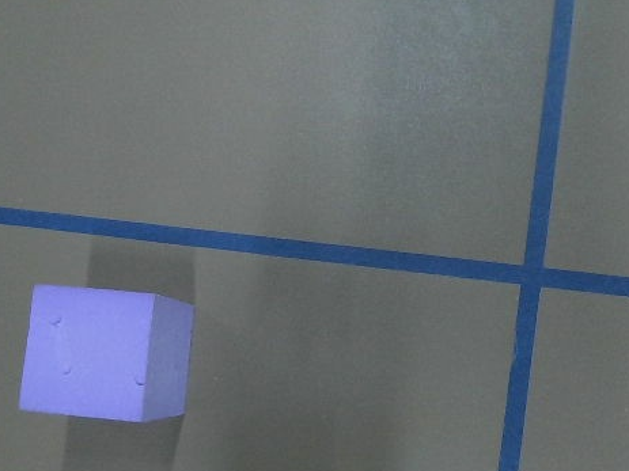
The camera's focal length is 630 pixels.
Depth estimate for the purple block near <106, 350>, please.
(a) 3 inches (b) 6 inches (c) 12 inches
c
Judging by the image, how wide do you think the purple block near <106, 350> is?
(a) 3 inches (b) 6 inches
a
